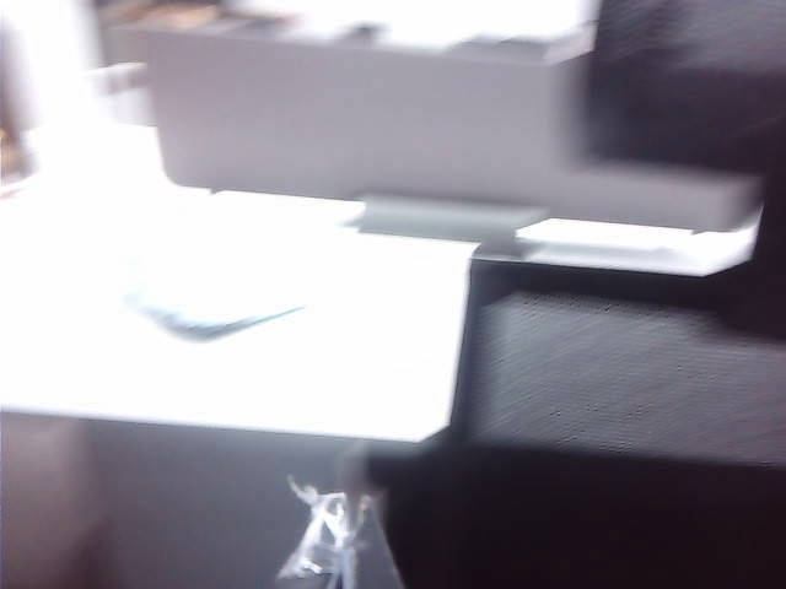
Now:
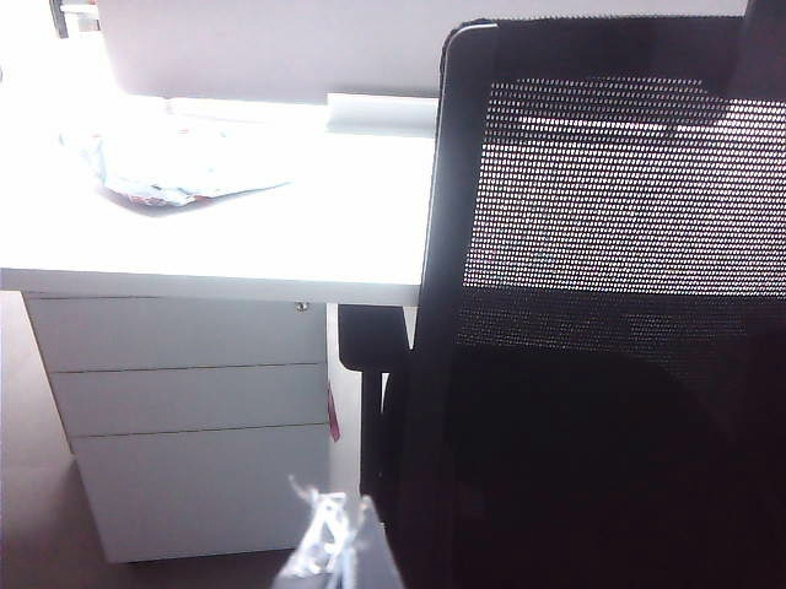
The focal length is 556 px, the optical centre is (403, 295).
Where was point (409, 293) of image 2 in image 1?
[424, 439]
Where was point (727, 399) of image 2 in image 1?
[736, 559]
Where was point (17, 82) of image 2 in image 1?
[74, 167]
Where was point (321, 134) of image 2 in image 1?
[352, 234]
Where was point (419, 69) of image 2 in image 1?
[448, 172]
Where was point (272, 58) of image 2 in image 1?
[311, 158]
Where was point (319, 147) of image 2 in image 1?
[350, 251]
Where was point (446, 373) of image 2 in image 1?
[457, 525]
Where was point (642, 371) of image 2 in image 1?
[651, 531]
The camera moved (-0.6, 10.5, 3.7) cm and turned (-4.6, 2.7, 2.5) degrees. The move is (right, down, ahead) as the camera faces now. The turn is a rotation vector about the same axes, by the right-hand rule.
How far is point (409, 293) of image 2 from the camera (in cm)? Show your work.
Same point in image 1: (424, 439)
Lens distortion: small
Corrected for the turn = (424, 439) rotated by (4.6, -2.7, -2.5) degrees = (403, 392)
Shift in y = 392 - 293 = 99 px
Pixels from centre = 392 - 295 = 97 px
Depth = (focal length × move down - pixels from centre × move ahead) / shift = (556 × 10.5 - 97 × 3.7) / 99 = (5838 - 358.9) / 99 = 5479.1 / 99 = 55.3 cm
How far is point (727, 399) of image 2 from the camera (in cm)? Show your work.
Same point in image 1: (736, 559)
Lens distortion: small
Corrected for the turn = (736, 559) rotated by (4.6, -2.7, -2.5) degrees = (701, 487)
Shift in y = 487 - 399 = 88 px
Pixels from centre = 487 - 295 = 192 px
Depth = (focal length × move down - pixels from centre × move ahead) / shift = (556 × 10.5 - 192 × 3.7) / 88 = (5838 - 710.4) / 88 = 5127.6 / 88 = 58.3 cm
